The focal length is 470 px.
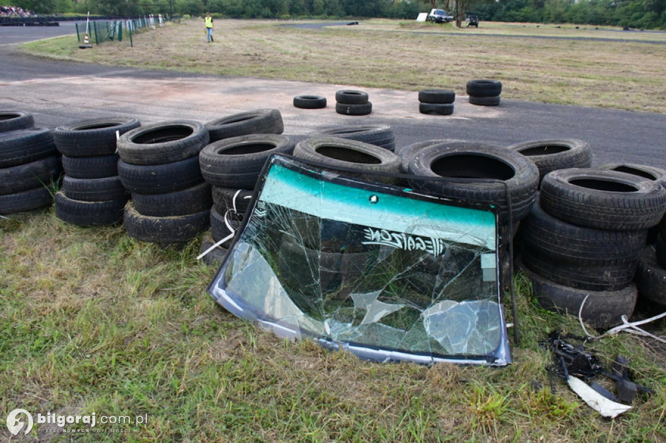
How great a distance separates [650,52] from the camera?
90.6 feet

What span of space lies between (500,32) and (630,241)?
49.5 metres

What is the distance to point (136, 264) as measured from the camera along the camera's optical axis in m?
4.63

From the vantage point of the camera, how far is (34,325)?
3686 mm

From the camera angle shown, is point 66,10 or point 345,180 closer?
point 345,180

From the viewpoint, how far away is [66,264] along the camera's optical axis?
4543 millimetres

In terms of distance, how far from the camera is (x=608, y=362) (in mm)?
3352

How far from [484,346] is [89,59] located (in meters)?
23.0

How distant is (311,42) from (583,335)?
108 feet

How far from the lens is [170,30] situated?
4156 cm

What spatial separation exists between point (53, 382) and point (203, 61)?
20.8 meters

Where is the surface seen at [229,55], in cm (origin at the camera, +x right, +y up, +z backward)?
(-538, 862, -2428)

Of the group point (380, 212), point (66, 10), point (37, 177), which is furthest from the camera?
point (66, 10)

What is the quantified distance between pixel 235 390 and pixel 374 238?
142 cm

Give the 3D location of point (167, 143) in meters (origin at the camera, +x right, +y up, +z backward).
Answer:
(-1.67, 0.78, -4.72)

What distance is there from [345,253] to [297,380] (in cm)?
101

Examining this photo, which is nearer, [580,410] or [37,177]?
[580,410]

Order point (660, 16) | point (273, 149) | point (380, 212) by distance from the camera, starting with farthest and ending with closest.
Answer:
1. point (660, 16)
2. point (273, 149)
3. point (380, 212)

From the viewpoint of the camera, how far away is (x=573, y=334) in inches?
145

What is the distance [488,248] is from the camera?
345 centimetres

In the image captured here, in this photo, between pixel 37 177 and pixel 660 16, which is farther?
pixel 660 16

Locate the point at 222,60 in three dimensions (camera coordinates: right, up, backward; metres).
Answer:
(-5.23, 7.67, -22.22)

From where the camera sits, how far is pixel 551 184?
12.9 ft
